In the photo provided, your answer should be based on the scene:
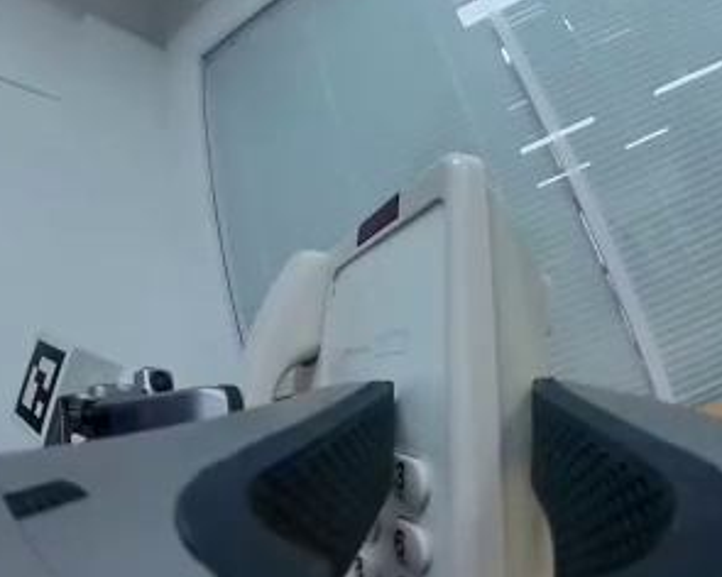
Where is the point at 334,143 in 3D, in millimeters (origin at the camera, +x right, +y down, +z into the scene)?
(-90, -413, 1025)

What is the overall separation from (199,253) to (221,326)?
0.27 m

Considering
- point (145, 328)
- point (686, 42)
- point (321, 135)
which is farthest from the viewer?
point (145, 328)

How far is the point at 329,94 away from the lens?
1.03 m

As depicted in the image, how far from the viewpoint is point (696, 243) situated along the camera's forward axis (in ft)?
1.87

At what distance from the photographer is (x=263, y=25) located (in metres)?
1.18

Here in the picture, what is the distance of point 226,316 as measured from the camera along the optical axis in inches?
49.01

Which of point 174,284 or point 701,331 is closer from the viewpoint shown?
point 701,331

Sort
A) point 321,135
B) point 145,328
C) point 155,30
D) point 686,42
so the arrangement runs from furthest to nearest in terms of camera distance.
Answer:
point 155,30 → point 145,328 → point 321,135 → point 686,42

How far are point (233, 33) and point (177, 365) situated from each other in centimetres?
123.2

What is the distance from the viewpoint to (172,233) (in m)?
1.40

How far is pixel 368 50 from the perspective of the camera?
3.132 ft

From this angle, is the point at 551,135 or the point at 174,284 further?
the point at 174,284

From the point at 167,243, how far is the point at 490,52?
1.29 meters

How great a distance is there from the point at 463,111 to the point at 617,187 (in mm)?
423

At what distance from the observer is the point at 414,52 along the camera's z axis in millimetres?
878

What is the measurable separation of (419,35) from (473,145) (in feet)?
1.25

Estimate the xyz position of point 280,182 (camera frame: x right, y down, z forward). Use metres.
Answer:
(-0.258, -0.319, 1.133)

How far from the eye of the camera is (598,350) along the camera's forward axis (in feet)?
2.32

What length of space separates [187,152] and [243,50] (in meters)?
0.45

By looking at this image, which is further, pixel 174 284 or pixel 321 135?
pixel 174 284

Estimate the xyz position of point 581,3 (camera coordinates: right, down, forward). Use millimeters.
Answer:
(520, -701, 626)

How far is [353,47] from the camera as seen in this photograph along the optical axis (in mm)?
980
